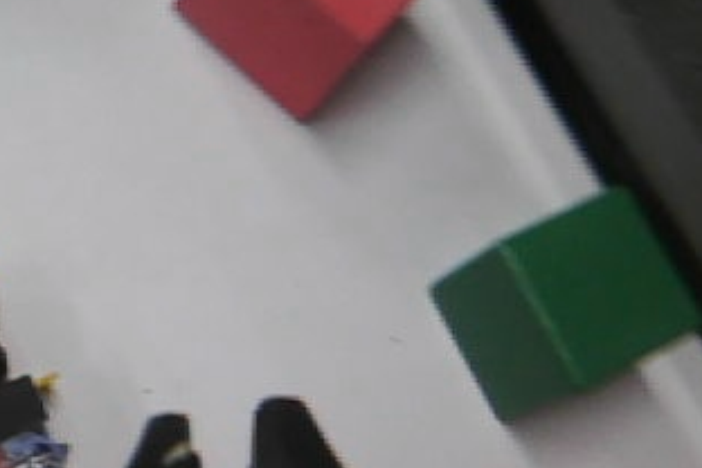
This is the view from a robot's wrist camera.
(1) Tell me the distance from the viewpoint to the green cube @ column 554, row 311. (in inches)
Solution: 11.7
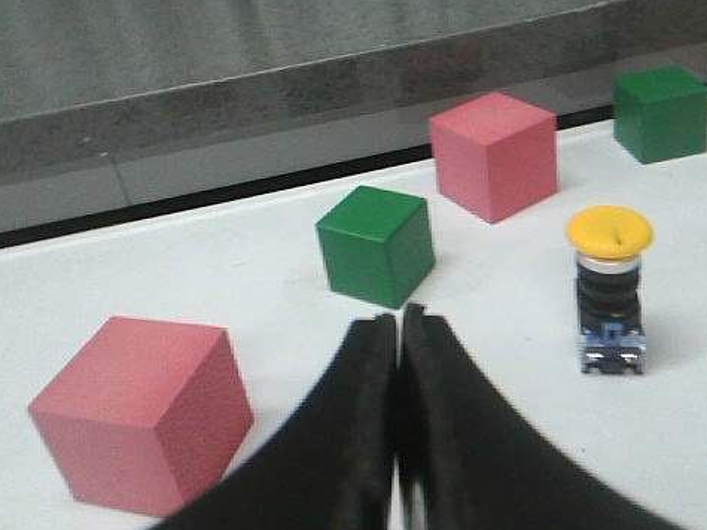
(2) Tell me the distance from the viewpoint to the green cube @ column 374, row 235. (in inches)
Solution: 15.7
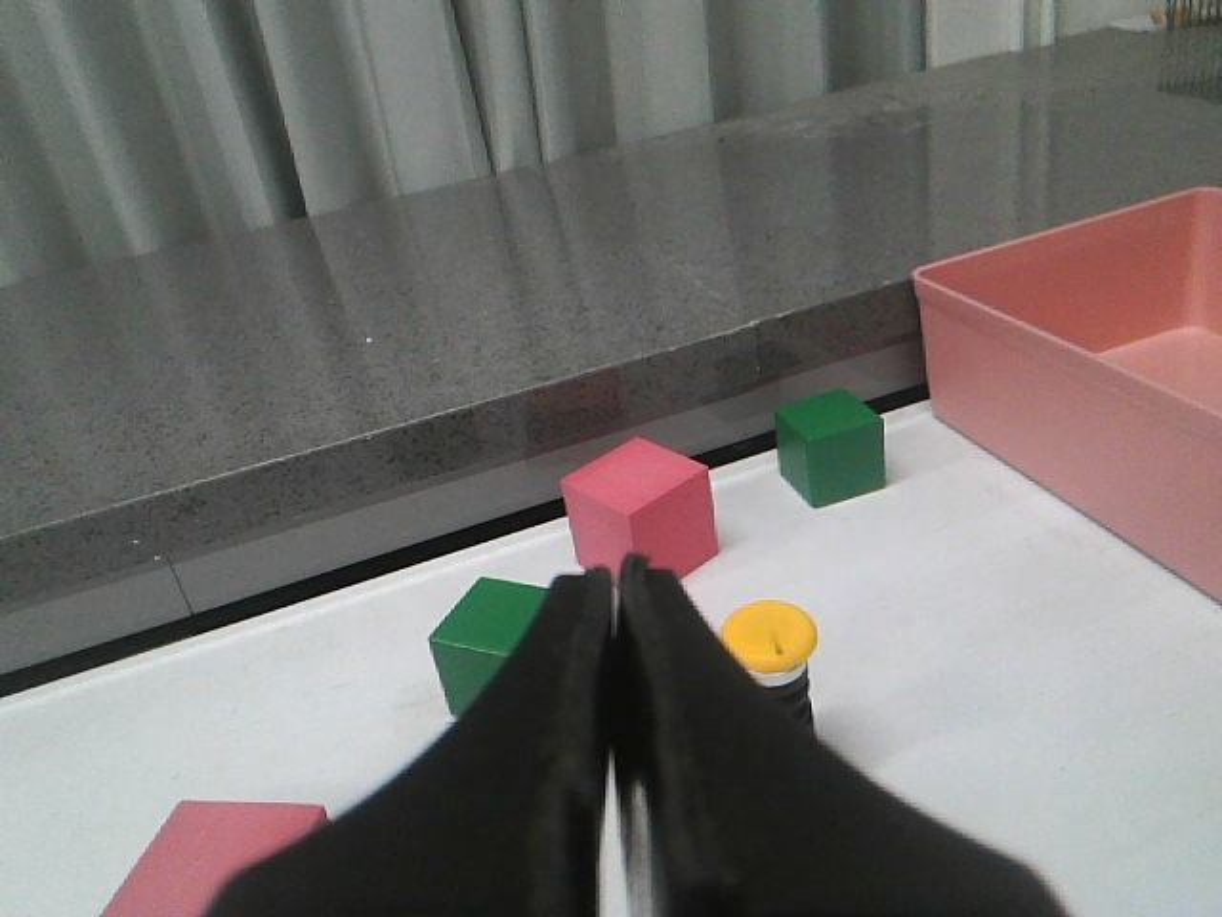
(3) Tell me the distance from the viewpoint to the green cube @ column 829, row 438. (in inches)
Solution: 21.3
